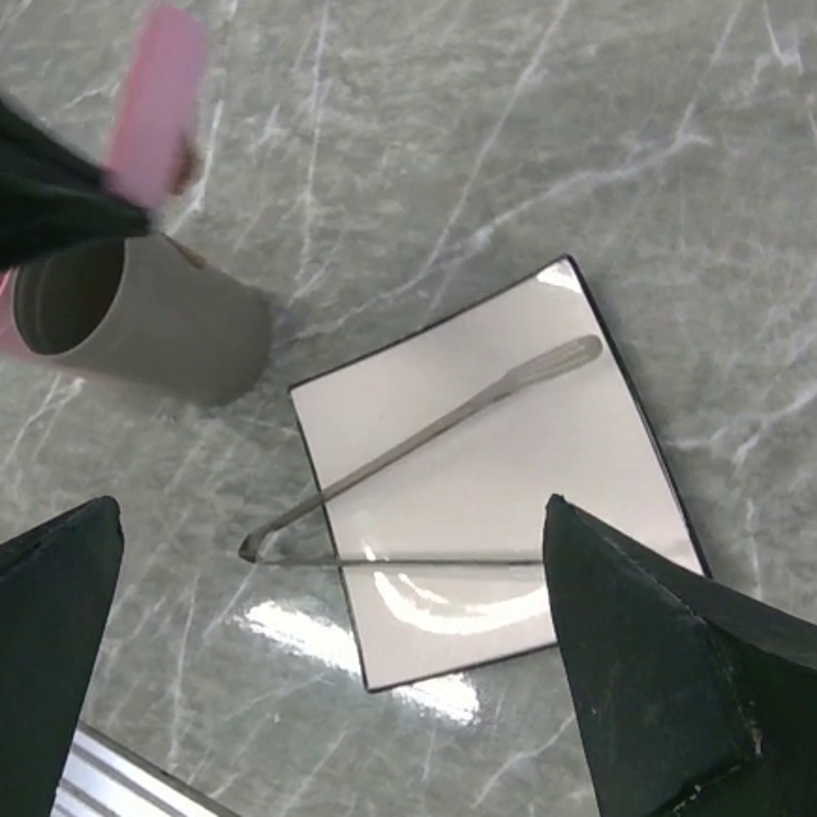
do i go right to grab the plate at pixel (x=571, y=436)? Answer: yes
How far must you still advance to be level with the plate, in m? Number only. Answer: 0.197
